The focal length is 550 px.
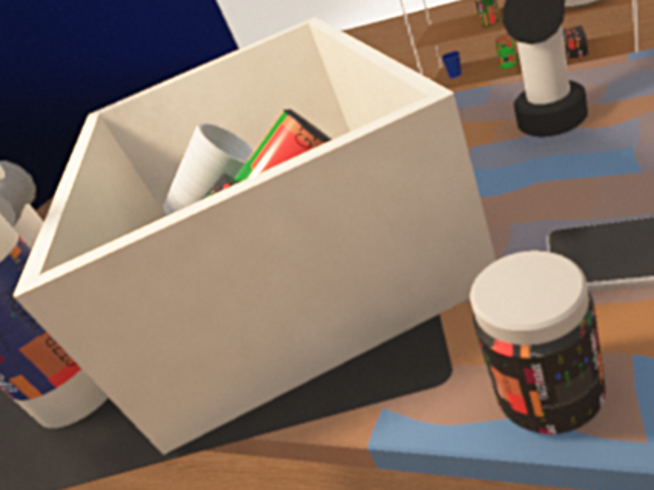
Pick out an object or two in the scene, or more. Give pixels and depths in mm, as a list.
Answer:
- cup [206,165]: 564 mm
- jar [539,341]: 277 mm

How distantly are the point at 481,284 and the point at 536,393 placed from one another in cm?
6.8

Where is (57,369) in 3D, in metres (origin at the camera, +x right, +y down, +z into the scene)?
(-0.225, 0.105, 0.486)

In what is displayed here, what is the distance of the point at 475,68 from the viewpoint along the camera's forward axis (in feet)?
7.211

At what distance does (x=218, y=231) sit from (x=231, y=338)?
8.7 cm

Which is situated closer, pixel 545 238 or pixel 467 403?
pixel 467 403

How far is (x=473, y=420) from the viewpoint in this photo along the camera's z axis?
35.4 centimetres

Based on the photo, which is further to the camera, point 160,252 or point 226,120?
point 226,120

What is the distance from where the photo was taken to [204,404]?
425mm

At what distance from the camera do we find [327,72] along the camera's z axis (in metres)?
0.716

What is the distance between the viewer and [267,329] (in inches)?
16.00

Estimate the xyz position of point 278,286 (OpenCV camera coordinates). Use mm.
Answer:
(-33, 29, 391)

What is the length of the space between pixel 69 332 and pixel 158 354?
0.188ft

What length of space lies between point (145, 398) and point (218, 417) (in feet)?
0.191

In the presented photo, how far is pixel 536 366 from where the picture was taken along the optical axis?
0.936 feet

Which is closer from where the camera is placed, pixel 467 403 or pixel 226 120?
pixel 467 403

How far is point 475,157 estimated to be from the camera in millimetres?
618

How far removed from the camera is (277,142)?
0.484 metres
